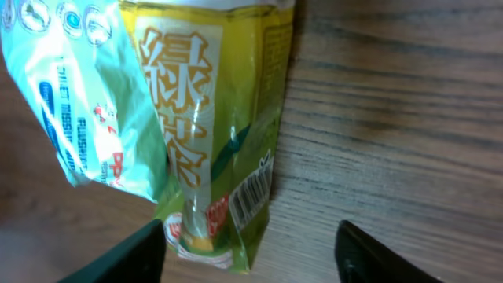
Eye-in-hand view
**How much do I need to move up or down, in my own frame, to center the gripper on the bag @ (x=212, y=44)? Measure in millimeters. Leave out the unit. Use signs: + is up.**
66

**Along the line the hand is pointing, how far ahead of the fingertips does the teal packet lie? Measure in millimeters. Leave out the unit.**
45

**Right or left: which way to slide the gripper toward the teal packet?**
left

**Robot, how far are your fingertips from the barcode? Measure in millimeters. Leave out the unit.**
15

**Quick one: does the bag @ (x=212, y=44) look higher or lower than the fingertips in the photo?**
higher

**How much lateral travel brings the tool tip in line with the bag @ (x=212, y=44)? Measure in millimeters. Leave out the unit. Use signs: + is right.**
-10

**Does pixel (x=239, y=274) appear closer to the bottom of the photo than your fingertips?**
yes

